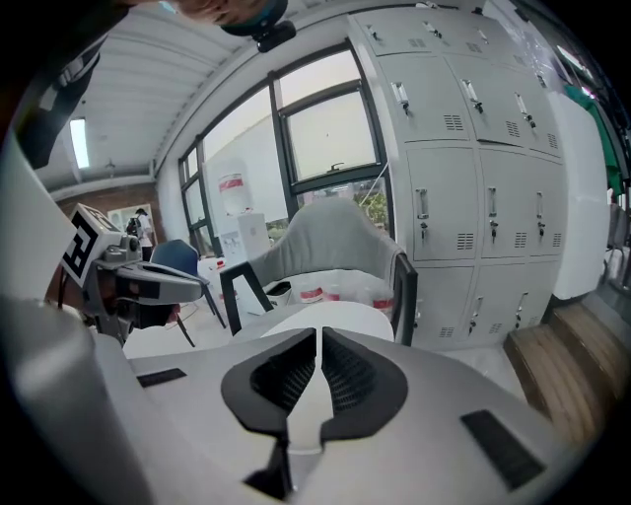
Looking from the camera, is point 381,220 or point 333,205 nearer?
point 333,205

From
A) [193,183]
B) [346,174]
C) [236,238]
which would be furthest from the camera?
[193,183]

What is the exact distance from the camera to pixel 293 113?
48.69 inches

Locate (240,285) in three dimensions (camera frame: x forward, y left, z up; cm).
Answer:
(126.0, 71.1, -29.8)

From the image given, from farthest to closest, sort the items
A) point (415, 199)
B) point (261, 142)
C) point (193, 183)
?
point (193, 183)
point (261, 142)
point (415, 199)

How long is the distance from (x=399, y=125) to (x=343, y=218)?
433 mm

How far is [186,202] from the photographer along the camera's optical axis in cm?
246.1

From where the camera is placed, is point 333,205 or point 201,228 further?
point 201,228

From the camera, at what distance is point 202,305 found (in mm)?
1552

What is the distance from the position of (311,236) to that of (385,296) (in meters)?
0.552

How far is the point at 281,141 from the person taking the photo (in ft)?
4.353

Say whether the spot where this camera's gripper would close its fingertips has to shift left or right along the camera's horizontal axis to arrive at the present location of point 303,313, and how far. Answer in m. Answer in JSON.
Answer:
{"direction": "left", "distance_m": 0.041}

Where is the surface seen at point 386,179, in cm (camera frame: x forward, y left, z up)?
(113.1, -58.5, 62.8)

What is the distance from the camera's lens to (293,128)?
130.4 cm

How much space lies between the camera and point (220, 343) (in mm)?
994

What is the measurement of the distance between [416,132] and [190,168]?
145.38 inches

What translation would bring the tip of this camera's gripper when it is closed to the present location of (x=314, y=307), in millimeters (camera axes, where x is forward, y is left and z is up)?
(377, 6, -129)

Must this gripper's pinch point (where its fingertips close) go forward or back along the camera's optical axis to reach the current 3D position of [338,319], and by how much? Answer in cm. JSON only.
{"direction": "forward", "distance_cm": 31.7}

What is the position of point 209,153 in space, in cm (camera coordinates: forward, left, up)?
(191.0, 182.2, 167.3)

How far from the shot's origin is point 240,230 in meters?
1.033

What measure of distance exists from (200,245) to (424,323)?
12.257 feet

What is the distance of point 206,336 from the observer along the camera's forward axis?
1056 millimetres

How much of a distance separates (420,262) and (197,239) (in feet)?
12.203

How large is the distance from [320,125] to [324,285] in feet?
4.838

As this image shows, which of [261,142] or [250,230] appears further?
[261,142]

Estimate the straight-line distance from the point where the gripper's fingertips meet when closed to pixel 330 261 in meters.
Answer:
0.472

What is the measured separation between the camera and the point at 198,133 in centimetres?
183.0
